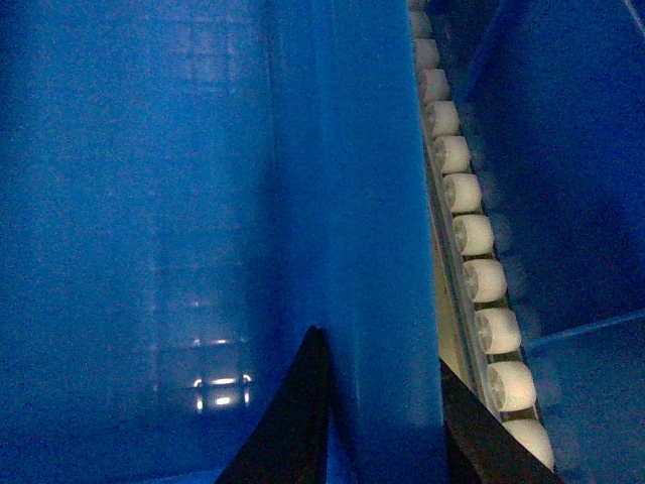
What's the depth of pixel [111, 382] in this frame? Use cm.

Somewhere near 19.9 centimetres.

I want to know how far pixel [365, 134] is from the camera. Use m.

That's 0.072 metres.

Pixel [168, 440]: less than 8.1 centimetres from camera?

no

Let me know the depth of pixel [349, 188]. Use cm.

About 7.2 centimetres.

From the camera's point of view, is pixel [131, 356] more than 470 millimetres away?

no

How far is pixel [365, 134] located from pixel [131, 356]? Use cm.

Roughly 18.4 centimetres in a straight line.

